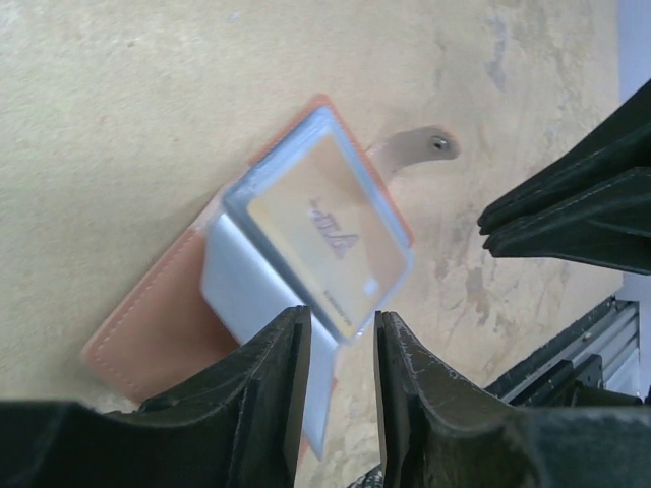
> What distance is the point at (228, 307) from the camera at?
176 mm
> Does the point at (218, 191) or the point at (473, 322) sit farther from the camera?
the point at (473, 322)
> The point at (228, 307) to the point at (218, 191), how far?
48 mm
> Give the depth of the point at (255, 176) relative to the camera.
184 mm
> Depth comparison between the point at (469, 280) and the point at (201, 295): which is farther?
the point at (469, 280)
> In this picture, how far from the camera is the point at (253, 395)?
78 mm
